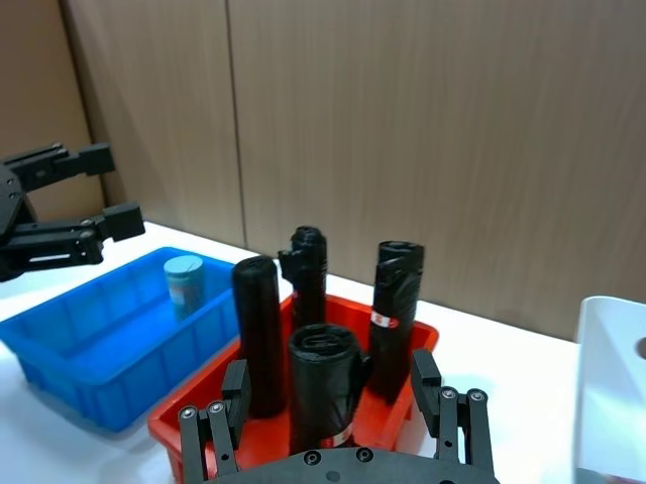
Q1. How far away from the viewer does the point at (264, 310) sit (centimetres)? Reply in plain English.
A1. The point at (264, 310) sits 35.1 centimetres from the camera.

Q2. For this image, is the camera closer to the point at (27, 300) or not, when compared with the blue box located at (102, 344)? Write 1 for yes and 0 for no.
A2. 0

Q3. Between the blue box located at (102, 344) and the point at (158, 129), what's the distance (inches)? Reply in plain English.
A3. The vector from the blue box located at (102, 344) to the point at (158, 129) has a length of 16.6 inches.

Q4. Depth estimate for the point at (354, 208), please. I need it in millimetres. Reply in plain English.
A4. In this image, the depth of the point at (354, 208) is roughly 604 millimetres.

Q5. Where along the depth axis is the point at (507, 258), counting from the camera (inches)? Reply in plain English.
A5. The z-distance from the camera to the point at (507, 258) is 20.4 inches.

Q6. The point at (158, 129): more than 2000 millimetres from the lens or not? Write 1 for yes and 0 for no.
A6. 0

